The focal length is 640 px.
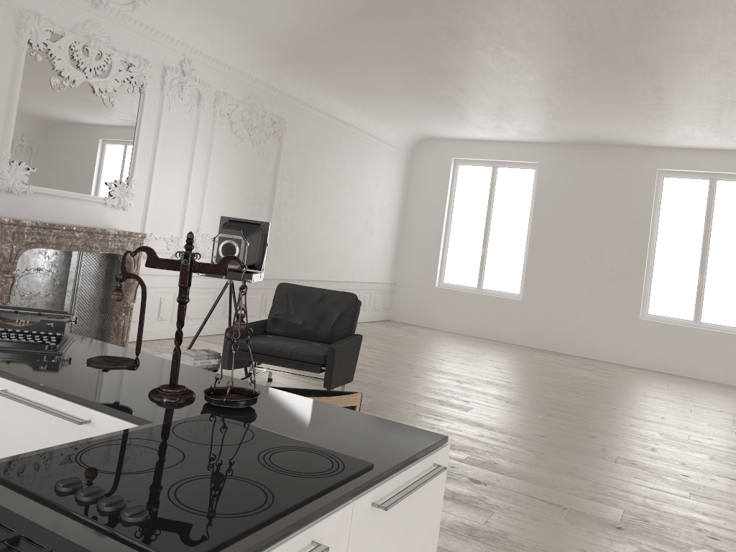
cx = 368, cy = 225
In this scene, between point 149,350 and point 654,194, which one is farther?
point 654,194

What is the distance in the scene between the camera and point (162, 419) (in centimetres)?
163

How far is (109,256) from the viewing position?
21.6 ft

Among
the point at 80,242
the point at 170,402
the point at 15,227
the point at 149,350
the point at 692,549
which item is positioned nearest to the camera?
the point at 170,402

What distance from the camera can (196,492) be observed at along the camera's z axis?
119cm

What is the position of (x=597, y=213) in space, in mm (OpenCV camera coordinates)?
(4137, -217, 11445)

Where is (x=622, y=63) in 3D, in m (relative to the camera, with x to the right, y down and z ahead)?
(2.84, -1.80, 7.09)

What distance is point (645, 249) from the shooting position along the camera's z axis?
1102cm

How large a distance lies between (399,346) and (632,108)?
15.6ft

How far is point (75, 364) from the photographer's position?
2078mm

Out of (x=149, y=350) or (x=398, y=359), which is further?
(x=398, y=359)

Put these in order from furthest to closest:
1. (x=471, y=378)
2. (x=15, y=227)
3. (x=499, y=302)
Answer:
(x=499, y=302) > (x=471, y=378) > (x=15, y=227)

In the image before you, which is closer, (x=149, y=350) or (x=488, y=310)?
(x=149, y=350)

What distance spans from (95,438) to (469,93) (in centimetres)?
841

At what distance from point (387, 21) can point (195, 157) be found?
2.82 m

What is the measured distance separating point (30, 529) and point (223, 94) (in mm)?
7448

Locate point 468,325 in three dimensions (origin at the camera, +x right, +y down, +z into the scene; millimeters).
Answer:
(1949, 1959, 12351)

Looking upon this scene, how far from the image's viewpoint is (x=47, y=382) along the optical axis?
1.83 metres

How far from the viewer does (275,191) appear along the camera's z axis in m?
9.18

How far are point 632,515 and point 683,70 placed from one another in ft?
16.6

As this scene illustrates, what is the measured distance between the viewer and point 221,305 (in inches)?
331

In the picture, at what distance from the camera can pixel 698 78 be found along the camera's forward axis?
7246mm

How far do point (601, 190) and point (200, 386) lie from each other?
1062 centimetres
